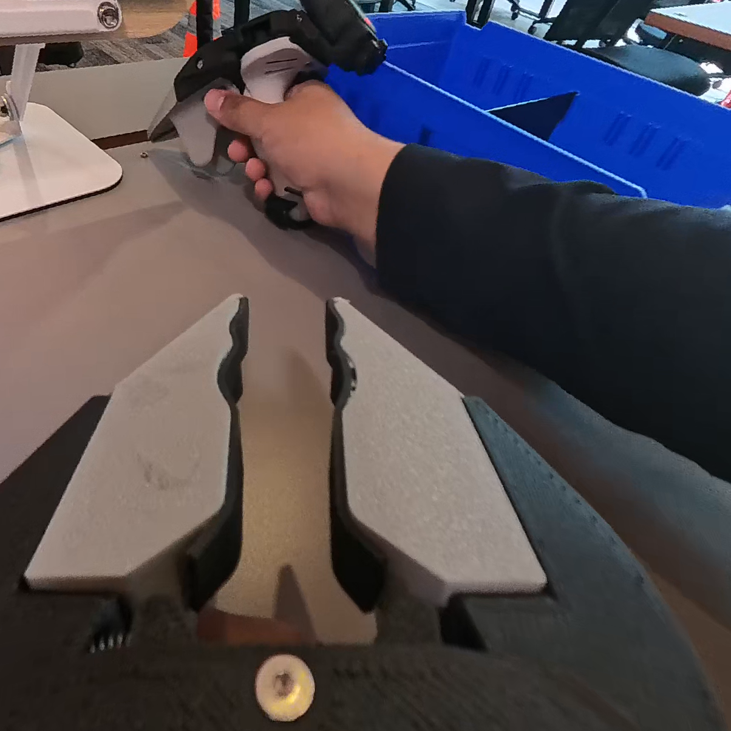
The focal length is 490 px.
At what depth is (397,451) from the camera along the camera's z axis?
0.280 ft

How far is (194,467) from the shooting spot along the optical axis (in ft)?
0.25

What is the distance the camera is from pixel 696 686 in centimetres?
6.2

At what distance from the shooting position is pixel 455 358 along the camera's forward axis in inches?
11.87

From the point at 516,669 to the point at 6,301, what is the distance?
29.2cm

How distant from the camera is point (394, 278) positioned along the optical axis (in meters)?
0.29

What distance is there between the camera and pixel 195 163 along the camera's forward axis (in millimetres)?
348

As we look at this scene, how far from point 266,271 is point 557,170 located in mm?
176

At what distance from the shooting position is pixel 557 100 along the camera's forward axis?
1.310 feet

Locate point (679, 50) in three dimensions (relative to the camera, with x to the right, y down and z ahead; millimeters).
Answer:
(1295, -1351, 2278)

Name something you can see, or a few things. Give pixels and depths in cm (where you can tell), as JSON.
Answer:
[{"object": "tiny metal nut", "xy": [144, 154], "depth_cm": 37.5}, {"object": "blue bin", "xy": [527, 116]}]

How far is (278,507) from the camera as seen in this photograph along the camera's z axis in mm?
210

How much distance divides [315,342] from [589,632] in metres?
0.23

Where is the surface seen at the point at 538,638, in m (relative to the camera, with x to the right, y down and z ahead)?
(0.019, 0.032, 0.063)

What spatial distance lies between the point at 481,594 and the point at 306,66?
1.139 feet
